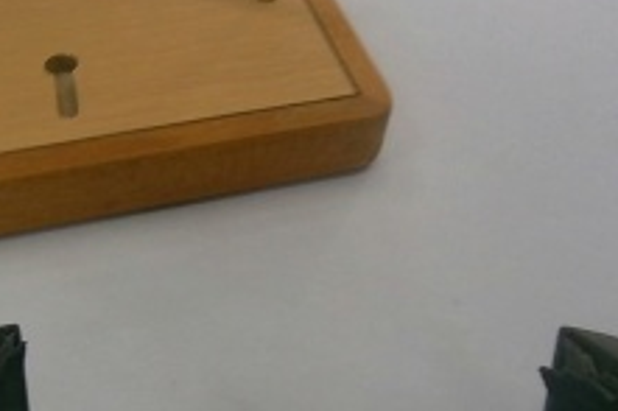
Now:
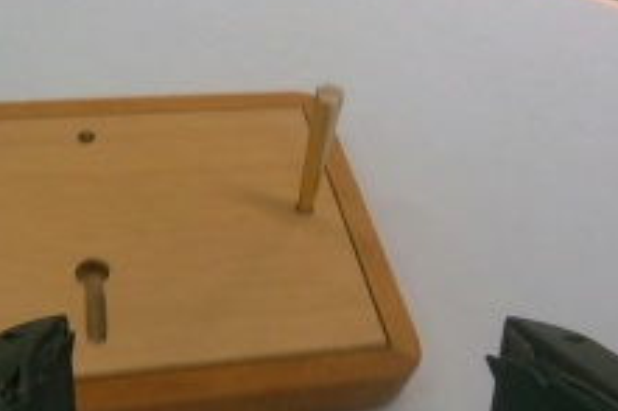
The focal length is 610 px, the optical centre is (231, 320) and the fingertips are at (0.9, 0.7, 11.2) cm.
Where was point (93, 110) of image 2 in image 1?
out of view
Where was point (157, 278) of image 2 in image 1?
[125, 63]
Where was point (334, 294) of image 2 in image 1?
[300, 60]
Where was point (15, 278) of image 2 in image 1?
out of view
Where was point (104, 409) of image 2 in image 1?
[78, 166]
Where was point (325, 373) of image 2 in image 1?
[296, 120]
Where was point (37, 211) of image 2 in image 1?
[4, 23]
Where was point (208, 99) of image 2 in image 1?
out of view
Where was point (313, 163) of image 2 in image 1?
out of view
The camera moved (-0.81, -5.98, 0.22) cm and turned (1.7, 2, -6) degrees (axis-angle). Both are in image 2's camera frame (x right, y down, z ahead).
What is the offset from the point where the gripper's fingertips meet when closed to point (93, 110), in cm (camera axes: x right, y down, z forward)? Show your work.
Same point in image 1: out of view, so can't triangulate
Estimated depth: about 21.2 cm
Right of the camera = (x - centre x) * depth / focal length = (93 - 231) * 21.2 / 610 = -4.8 cm
Down from the camera = (y - centre y) * depth / focal length = (110 - 320) * 21.2 / 610 = -7.3 cm
Offset = (right, down, depth) - fingertips = (-4.8, -7.3, 21.2) - (0.9, 0.7, 11.2) = (-5.7, -8.0, 10.0) cm
Is that point where the fingertips would close? no
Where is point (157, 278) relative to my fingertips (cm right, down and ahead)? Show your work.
Same point in image 1: (125, 63)
Lens distortion: small
With the camera's turn undone = (125, 63) rotated by (-1.7, -2, 6) degrees = (131, 72)
Disparity in y = 72 - 278 = -206 px
Pixels from centre = 72 - 320 = -248 px
Depth = (focal length * move down - pixels from centre * move ahead) / disparity = (610 * (-5.98) - (-248) * 0.22) / (-206) = (-3647.8 - (-54.56)) / (-206) = -3593.24 / (-206) = 17.4 cm
Right of the camera = (x - centre x) * depth / focal length = (157 - 231) * 17.4 / 610 = -2.1 cm
Down from the camera = (y - centre y) * depth / focal length = (278 - 320) * 17.4 / 610 = -1.2 cm
Offset = (right, down, depth) - fingertips = (-2.1, -1.2, 17.4) - (0.9, 0.7, 11.2) = (-3.0, -1.9, 6.2) cm
Is that point where the fingertips would close? no
